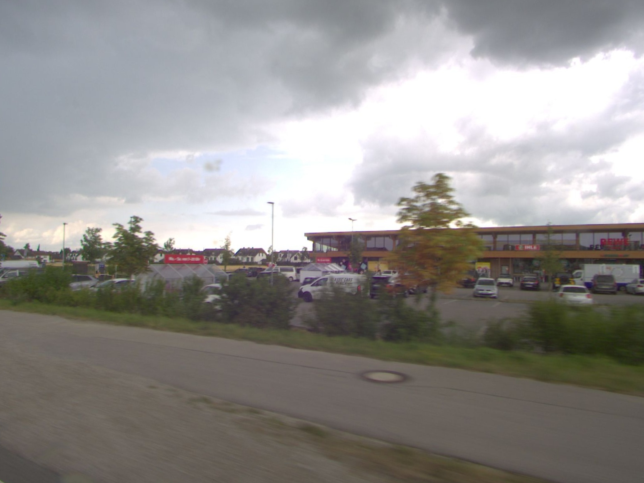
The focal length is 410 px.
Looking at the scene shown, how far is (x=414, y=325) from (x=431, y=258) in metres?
2.57

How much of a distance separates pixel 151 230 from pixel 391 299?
1279 cm

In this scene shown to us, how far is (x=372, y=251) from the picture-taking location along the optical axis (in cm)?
6956

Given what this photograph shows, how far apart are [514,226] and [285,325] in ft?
197

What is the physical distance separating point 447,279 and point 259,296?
5825 millimetres

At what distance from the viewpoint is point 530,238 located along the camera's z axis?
6603 cm

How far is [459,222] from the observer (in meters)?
12.8

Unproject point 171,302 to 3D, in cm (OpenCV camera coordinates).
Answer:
(-596, 230, 1592)

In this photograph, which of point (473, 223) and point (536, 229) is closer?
point (473, 223)

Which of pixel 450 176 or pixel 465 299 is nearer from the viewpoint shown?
pixel 450 176

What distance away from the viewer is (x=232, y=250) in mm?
42464

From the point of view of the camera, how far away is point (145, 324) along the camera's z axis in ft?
33.2

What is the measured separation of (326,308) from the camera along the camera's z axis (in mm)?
10801

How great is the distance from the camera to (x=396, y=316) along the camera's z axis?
39.9 ft

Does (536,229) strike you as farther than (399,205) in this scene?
Yes

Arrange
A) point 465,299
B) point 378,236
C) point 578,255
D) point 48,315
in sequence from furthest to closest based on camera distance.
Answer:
1. point 378,236
2. point 578,255
3. point 465,299
4. point 48,315

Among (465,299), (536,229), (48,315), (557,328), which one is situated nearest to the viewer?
(557,328)

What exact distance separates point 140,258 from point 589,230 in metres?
63.7

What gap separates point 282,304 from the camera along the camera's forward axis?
46.6 ft

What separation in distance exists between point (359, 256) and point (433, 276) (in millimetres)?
23717

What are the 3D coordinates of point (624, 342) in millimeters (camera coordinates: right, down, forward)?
(6143, 1976, 8436)

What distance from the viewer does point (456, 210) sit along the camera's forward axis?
12.9m

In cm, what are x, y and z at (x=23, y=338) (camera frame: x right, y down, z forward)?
(-609, 190, 814)
